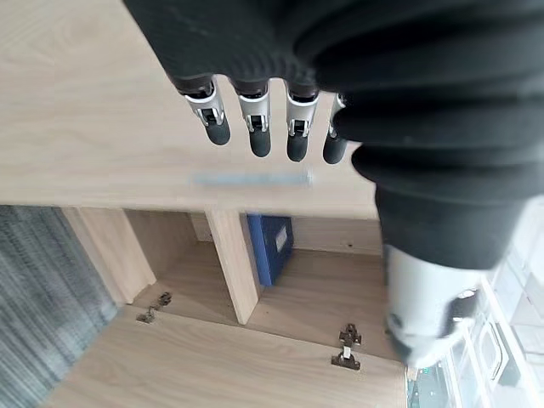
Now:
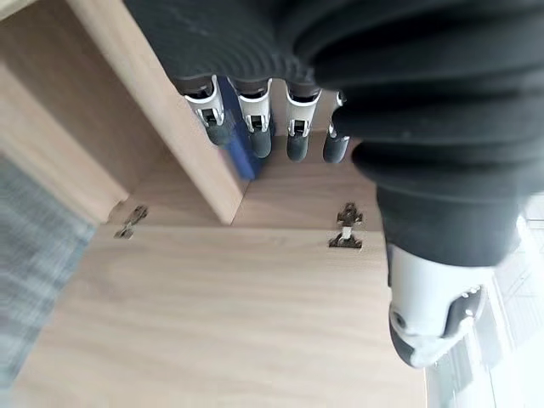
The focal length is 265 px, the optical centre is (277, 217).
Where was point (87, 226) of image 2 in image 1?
[113, 305]
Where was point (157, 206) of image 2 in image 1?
[180, 295]
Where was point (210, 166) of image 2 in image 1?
[240, 274]
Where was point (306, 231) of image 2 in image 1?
[311, 344]
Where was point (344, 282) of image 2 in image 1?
[343, 402]
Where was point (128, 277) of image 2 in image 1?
[140, 363]
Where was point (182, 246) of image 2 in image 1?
[197, 340]
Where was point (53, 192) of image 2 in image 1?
[99, 272]
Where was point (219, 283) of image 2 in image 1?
[227, 384]
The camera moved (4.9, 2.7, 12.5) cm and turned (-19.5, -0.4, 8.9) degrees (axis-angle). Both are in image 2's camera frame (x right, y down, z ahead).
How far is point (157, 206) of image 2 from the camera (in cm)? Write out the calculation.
In image 1: (180, 295)
Lens distortion: small
With the camera's turn undone = (180, 295) rotated by (19.5, 0.4, -8.9) degrees = (192, 216)
Parallax in x = 192 - 157 = 35 px
Pixels from centre = 192 - 277 = -85 px
Depth = (focal length * move right - pixels from centre * move ahead) / parallax = (265 * 4.9 - (-85) * 12.5) / 35 = (1298.5 - (-1062.5)) / 35 = 2361 / 35 = 67.5 cm
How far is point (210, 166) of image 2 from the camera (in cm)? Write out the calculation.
In image 1: (240, 274)
Lens distortion: small
With the camera's turn undone = (240, 274) rotated by (19.5, 0.4, -8.9) degrees = (245, 188)
Parallax in x = 245 - 210 = 35 px
Pixels from centre = 245 - 277 = -32 px
Depth = (focal length * move right - pixels from centre * move ahead) / parallax = (265 * 4.9 - (-32) * 12.5) / 35 = (1298.5 - (-400)) / 35 = 1698.5 / 35 = 48.5 cm
